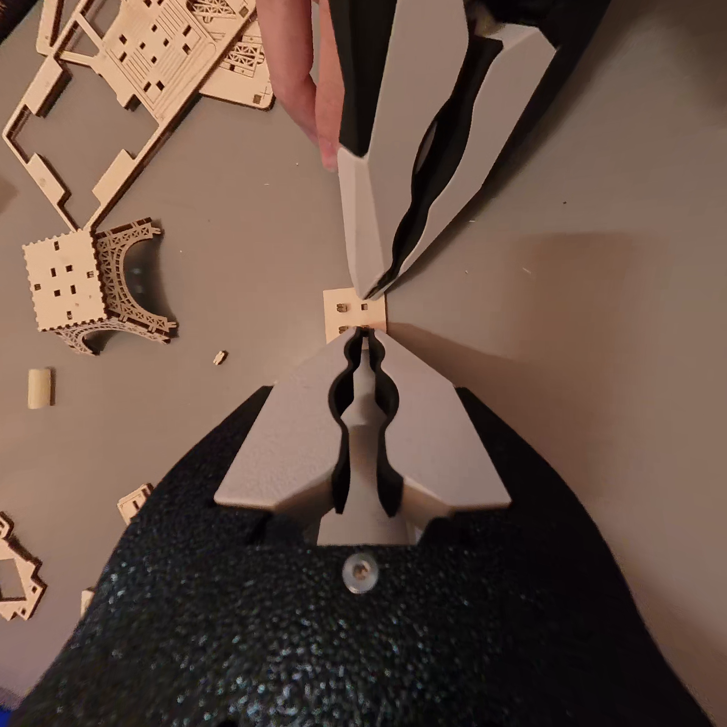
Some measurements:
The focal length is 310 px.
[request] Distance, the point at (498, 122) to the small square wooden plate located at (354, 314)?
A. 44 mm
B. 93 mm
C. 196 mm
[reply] B
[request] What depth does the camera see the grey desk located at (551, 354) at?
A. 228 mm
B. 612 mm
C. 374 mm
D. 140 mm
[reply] D
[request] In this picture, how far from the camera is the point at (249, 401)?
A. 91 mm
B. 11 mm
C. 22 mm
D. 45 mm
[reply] A
